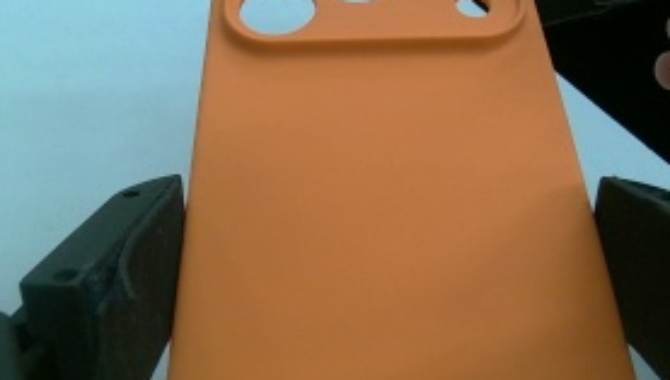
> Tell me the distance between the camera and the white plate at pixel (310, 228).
The camera can't see the white plate from here.
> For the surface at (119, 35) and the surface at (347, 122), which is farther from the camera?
the surface at (119, 35)
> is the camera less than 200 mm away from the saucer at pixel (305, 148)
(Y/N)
There isn't a saucer in this view.
